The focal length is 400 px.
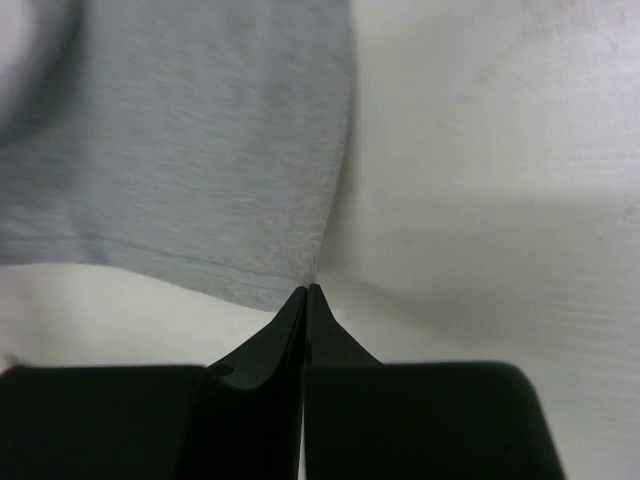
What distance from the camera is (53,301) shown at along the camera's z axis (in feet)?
1.257

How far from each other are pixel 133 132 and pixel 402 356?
210 mm

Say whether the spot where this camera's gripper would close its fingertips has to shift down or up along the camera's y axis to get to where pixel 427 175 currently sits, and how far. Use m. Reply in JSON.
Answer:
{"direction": "up", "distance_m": 0.046}

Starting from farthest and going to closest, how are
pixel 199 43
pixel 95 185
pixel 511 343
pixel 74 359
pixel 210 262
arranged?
pixel 74 359 → pixel 95 185 → pixel 210 262 → pixel 199 43 → pixel 511 343

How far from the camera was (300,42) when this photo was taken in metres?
0.173

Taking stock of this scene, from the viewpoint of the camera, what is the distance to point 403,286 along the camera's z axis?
171 mm

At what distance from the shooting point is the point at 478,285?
6.04 inches

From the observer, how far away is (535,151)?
0.133m

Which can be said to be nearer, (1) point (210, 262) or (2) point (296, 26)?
(2) point (296, 26)

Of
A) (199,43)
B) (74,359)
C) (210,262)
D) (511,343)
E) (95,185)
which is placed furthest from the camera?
(74,359)

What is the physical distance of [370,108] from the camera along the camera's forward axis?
162 millimetres

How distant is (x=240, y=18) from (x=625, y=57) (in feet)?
0.516

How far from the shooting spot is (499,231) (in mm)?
145

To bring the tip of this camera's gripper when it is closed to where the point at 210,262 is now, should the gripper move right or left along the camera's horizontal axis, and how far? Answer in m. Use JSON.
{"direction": "left", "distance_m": 0.061}

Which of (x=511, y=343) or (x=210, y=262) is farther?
(x=210, y=262)

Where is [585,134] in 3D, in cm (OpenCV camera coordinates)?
(8.5, -3.5, 12.5)

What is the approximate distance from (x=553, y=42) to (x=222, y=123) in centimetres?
15.0

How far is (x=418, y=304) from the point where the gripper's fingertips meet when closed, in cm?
5.1

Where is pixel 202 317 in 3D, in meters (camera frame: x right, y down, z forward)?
(-0.076, 0.047, 0.252)

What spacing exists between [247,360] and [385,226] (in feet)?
0.340

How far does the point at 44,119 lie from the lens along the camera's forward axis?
0.291 meters

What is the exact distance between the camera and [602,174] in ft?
0.409

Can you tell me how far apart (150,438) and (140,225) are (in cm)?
25.8

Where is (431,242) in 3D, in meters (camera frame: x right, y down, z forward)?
(0.045, 0.000, 0.160)

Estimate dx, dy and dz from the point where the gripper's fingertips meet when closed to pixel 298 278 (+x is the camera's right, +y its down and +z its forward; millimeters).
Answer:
(-7, -1, 52)

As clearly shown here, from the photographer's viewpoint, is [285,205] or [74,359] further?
[74,359]

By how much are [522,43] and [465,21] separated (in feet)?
0.070
